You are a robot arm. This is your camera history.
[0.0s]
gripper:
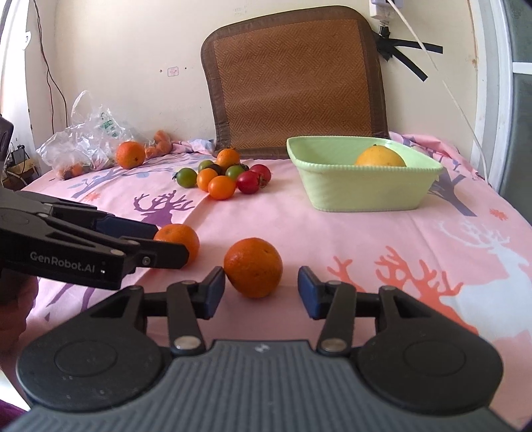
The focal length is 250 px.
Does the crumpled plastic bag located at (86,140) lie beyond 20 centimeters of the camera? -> yes
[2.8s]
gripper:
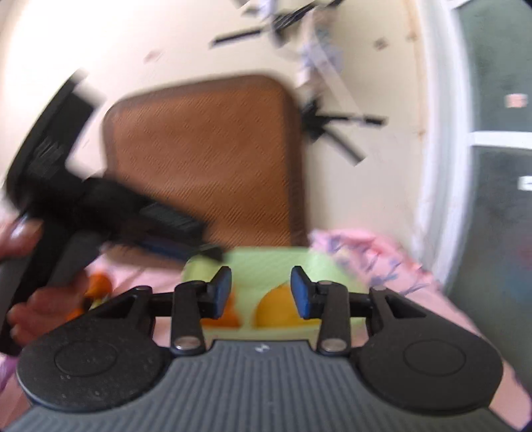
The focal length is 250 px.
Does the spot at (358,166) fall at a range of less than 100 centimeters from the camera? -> yes
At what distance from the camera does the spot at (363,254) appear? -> Maybe 42.1 centimeters.
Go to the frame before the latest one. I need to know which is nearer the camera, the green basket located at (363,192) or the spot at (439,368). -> The spot at (439,368) is in front.
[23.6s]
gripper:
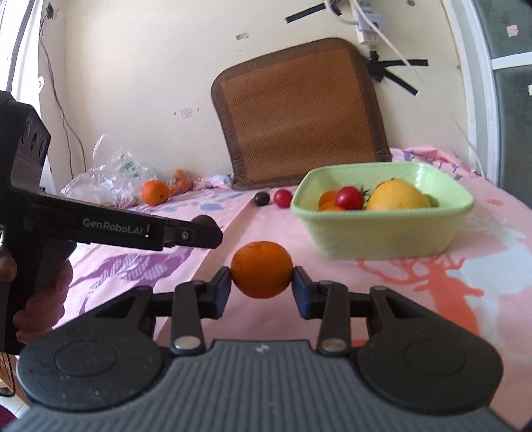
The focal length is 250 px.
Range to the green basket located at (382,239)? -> The depth is 18.6 centimeters.
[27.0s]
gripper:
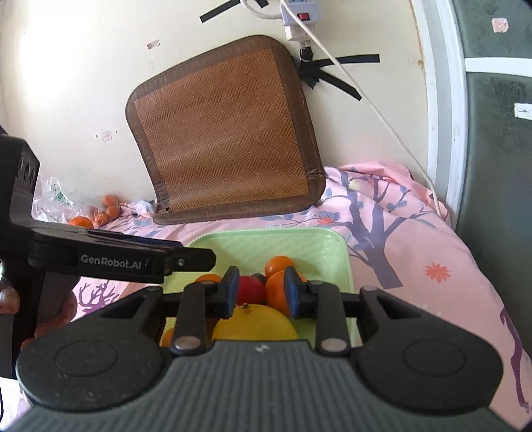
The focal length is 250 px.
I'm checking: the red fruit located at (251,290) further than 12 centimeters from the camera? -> yes
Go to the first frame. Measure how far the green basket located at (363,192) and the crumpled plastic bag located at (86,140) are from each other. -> I get 64.9 centimeters.
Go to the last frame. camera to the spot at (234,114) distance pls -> Approximately 45.5 centimeters.
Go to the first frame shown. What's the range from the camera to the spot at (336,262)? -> The spot at (336,262) sits about 18.2 centimeters away.
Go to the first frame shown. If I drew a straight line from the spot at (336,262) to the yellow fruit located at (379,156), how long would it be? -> 12.5 centimeters or so.
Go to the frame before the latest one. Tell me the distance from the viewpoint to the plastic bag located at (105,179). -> The plastic bag located at (105,179) sits about 60.4 centimeters away.
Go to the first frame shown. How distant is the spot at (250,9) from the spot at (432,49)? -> Straight line: 41.8 centimeters.
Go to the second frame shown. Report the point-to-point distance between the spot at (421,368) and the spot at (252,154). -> My estimate is 39.6 centimeters.
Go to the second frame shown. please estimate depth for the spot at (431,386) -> Roughly 3.5 centimeters.
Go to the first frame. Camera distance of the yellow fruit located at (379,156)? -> About 23.0 centimeters from the camera.
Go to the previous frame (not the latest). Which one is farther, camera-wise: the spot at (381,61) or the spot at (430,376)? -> The spot at (381,61).
